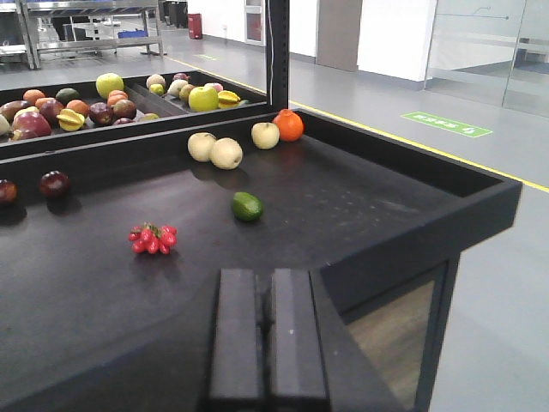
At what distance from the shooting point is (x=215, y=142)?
43.09 inches

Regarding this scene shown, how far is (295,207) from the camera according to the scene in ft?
2.944

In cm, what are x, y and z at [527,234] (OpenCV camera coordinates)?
(129.3, 23.5, 208.7)

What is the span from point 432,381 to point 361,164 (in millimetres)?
586

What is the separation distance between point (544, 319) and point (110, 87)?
1.878 m

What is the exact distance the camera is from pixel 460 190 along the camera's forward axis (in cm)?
92.2

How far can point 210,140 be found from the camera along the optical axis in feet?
3.670

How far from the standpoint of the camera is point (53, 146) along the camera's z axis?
3.664ft

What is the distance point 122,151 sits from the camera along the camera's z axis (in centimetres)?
110.7

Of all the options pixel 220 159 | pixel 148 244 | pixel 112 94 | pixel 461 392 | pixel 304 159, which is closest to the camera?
pixel 148 244

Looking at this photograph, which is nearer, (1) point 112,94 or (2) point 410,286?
(2) point 410,286

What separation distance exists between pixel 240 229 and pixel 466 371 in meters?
1.004

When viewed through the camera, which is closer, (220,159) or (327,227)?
(327,227)

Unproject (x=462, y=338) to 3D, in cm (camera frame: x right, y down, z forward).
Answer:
(68.7, 52.6, 147.4)

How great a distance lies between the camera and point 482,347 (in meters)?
1.440

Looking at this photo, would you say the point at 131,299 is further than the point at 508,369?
No

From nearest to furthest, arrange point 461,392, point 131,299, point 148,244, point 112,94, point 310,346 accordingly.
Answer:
point 310,346 < point 131,299 < point 148,244 < point 461,392 < point 112,94

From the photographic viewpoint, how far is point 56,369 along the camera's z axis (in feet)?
1.438

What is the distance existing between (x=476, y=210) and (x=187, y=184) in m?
0.619

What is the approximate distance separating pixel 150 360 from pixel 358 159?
1.101 metres

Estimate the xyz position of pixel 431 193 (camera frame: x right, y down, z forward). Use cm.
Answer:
(37.4, 1.5, 94.7)

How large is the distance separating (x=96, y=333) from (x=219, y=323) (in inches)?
21.74

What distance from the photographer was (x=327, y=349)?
8.9cm
